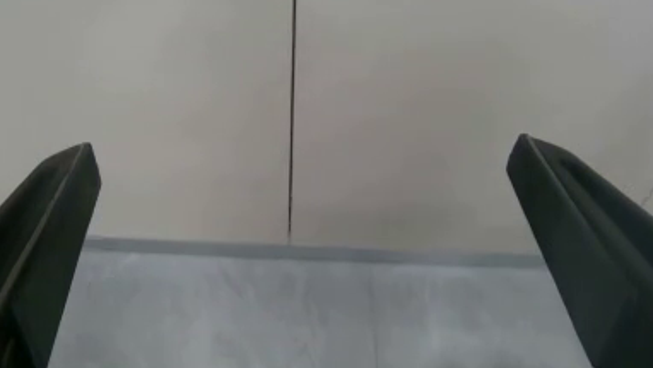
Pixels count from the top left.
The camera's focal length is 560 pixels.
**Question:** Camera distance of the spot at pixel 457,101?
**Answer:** Somewhere near 54.0 cm.

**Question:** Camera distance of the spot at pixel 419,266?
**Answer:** Somewhere near 83.5 cm.

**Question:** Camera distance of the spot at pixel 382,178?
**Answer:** Somewhere near 62.2 cm.

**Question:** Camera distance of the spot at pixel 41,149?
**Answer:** Somewhere near 55.9 cm.

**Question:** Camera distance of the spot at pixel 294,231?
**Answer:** Somewhere near 69.5 cm.

